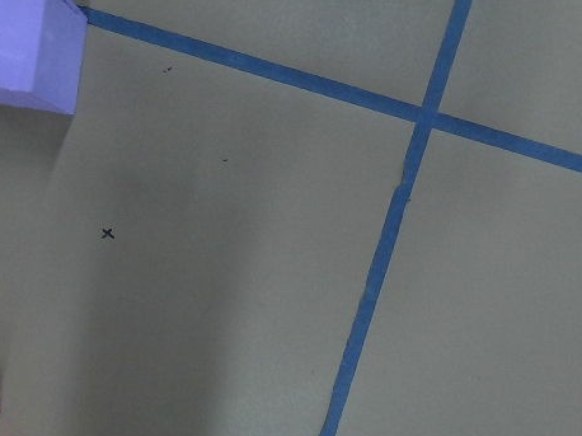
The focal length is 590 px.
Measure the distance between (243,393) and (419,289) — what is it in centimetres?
12.7

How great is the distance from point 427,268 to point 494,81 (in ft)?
0.397

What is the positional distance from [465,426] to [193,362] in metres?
0.174

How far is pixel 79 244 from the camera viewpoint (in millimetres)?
361

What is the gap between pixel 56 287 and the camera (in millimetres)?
360

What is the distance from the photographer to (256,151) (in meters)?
0.363

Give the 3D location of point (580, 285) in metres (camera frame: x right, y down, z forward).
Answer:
(0.178, 0.042, 0.364)

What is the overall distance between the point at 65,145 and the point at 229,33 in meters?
0.122

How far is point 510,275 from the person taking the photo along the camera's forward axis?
36.3 cm

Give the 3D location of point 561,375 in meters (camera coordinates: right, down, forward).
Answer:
(0.167, 0.098, 0.362)

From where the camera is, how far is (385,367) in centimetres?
36.1

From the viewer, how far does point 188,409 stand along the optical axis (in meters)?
0.360

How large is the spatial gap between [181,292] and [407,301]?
0.140m

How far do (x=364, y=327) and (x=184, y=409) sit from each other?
12.3 cm

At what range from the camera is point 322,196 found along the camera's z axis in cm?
36.3

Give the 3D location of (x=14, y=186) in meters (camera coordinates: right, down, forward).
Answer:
(-0.171, -0.020, 0.361)

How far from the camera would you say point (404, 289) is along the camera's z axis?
1.189ft

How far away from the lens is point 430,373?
362mm
